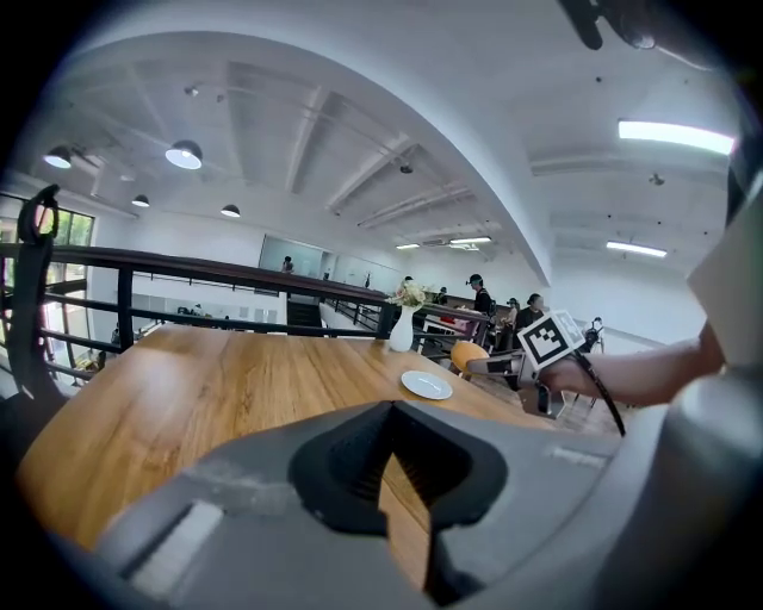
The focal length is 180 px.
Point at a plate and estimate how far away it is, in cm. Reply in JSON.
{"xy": [425, 383], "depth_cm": 52.1}
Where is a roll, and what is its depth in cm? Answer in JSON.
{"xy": [467, 355], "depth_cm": 36.1}
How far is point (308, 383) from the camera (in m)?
0.39
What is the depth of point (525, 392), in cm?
24.1
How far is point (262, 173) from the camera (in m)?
3.69
